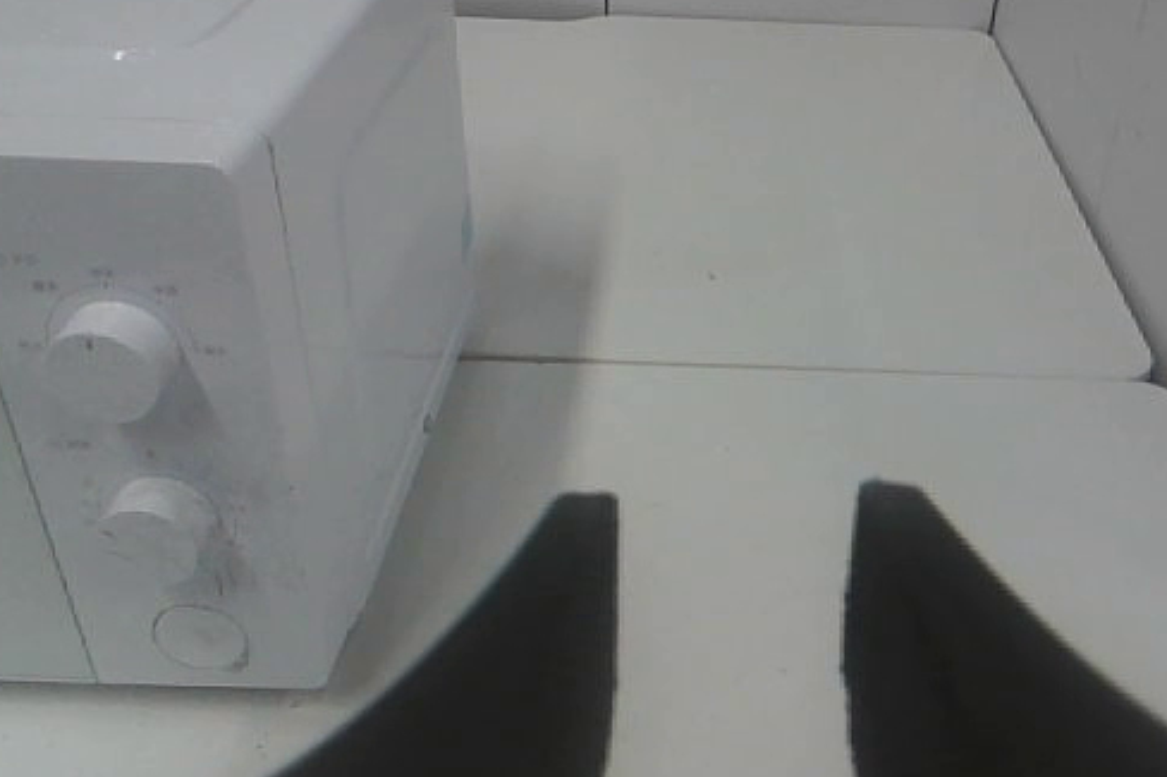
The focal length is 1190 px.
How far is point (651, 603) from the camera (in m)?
0.545
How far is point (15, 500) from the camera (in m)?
0.429
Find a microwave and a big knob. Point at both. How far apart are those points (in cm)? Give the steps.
Microwave: at (221, 271), depth ≈ 38.0 cm
Big knob: at (111, 362), depth ≈ 37.7 cm
Difference across the image ≈ 4.3 cm
Depth difference = 38.0 − 37.7 = 0.3 cm
Straight-line distance = √(difference across the image² + depth difference²) = √(4.3² + 0.3²) = 4.3 cm
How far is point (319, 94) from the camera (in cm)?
43.8
